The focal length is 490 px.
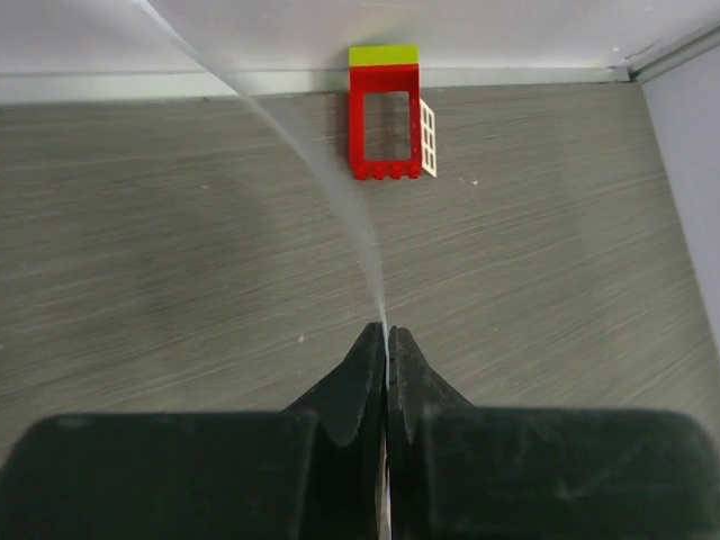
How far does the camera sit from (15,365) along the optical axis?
1.062 ft

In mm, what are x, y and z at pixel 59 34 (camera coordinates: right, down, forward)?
(-196, -154, 329)

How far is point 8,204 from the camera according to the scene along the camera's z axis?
335 mm

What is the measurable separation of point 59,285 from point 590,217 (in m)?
0.573

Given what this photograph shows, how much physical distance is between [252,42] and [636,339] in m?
0.572

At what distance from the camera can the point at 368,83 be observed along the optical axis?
0.446 metres

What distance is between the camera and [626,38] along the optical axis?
595 mm

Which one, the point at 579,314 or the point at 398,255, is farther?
the point at 579,314

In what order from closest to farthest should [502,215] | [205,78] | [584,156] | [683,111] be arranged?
[205,78] < [502,215] < [584,156] < [683,111]

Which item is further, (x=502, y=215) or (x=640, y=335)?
(x=640, y=335)

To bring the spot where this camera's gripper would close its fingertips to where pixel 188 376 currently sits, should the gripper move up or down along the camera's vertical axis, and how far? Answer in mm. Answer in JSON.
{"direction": "down", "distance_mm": 60}

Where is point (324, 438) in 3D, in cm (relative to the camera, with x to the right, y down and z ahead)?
(-0.3, 1.4, 4.1)

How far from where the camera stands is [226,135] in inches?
16.07

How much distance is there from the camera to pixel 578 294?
57.6 cm

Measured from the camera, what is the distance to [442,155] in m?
0.511

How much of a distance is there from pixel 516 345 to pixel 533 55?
1.132 feet

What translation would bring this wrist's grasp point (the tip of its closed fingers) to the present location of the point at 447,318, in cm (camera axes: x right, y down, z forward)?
(8.0, 3.0, 33.2)

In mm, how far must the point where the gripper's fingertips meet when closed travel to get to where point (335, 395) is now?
62

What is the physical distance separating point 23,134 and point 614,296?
0.632m

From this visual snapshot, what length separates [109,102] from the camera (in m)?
0.373

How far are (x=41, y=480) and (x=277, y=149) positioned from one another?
1.356 ft

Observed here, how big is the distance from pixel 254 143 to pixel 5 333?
223 millimetres

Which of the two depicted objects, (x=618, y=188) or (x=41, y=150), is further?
(x=618, y=188)

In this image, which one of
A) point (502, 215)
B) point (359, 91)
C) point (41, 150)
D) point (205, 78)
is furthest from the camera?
point (502, 215)

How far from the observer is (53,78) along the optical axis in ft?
1.182

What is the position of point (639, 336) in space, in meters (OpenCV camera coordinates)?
(0.373, 0.089, 0.620)

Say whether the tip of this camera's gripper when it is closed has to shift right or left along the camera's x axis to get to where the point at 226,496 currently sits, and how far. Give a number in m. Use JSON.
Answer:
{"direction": "left", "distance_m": 0.016}
